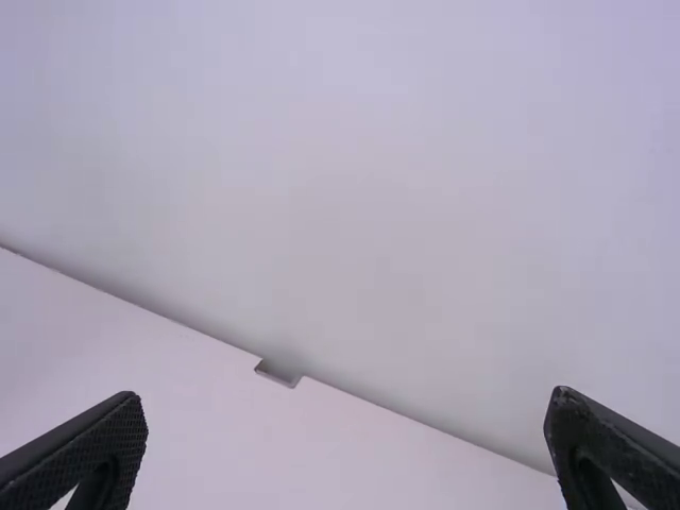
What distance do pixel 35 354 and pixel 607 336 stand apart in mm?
699

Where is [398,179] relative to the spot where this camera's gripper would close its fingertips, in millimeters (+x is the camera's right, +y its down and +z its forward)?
(64, -126, 375)

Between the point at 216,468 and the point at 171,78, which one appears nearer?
the point at 216,468

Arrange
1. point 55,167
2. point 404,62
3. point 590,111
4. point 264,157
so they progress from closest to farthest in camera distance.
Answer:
point 590,111
point 404,62
point 264,157
point 55,167

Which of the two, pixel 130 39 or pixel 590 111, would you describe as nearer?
pixel 590 111

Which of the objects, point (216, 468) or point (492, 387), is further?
point (492, 387)

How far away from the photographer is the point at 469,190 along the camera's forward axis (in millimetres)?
447

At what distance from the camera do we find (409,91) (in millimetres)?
434

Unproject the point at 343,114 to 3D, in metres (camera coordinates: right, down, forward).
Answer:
(0.003, -0.163, 0.466)

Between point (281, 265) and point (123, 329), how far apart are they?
26.1 cm

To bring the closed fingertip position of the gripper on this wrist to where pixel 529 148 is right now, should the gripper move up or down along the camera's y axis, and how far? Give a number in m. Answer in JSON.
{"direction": "up", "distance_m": 0.146}

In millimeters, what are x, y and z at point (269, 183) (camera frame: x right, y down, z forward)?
(-91, -97, 530)

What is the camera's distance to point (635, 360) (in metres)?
0.45

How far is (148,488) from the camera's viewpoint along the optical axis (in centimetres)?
41.8

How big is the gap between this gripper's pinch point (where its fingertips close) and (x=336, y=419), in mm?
476

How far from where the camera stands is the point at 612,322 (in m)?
0.44

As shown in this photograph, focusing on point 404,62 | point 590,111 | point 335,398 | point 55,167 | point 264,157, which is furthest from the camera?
point 55,167

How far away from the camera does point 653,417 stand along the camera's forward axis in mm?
466

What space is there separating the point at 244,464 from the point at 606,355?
0.42 metres

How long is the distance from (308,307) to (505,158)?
314 mm

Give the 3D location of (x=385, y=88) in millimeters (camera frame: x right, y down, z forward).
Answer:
(47, -182, 441)

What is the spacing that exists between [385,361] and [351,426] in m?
0.10

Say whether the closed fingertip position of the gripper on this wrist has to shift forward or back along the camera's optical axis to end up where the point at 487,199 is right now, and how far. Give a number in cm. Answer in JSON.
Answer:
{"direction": "forward", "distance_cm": 34.8}

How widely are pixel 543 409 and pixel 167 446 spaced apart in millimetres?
447

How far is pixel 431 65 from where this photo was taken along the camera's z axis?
1.372ft

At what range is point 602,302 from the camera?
17.29 inches

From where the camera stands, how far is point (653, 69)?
1.177ft
